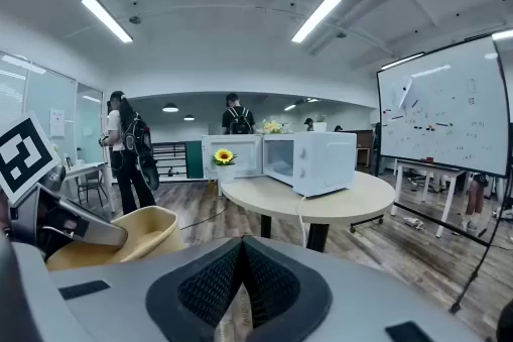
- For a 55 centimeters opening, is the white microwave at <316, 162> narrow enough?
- Yes
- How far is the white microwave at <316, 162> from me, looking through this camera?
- Around 52.1 centimeters.
